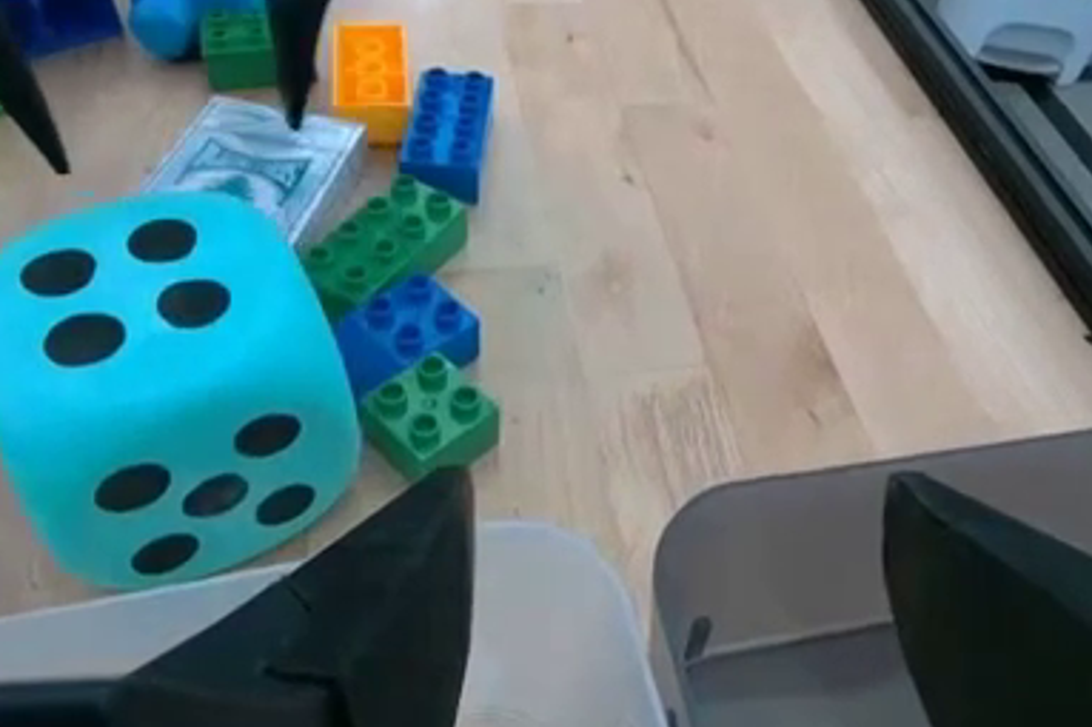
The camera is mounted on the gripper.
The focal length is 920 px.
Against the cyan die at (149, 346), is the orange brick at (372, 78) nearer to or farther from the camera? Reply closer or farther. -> farther
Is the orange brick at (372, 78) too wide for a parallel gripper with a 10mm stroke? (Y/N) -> Y
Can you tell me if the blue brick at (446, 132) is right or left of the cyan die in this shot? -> right
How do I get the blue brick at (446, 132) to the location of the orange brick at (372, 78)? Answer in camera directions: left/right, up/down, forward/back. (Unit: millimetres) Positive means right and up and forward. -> -36, +29, +22
